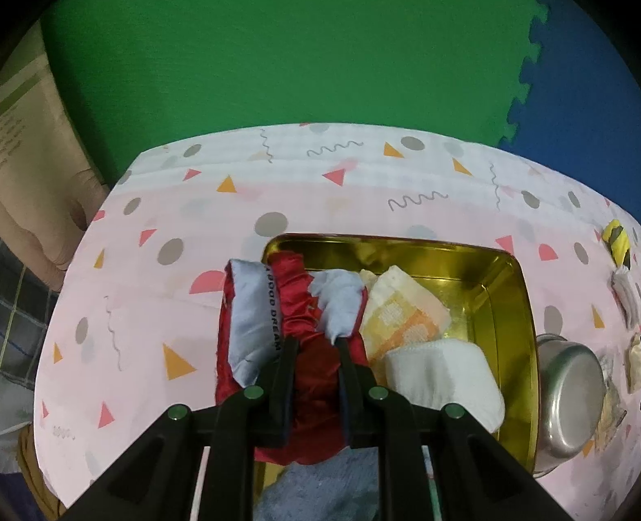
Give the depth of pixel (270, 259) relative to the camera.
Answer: 14.5 cm
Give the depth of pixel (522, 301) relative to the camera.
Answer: 12.4 cm
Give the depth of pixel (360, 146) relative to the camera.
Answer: 28.0 cm
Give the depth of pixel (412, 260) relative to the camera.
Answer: 16.3 cm
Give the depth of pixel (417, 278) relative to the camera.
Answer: 18.1 cm
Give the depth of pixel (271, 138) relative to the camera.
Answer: 30.7 cm
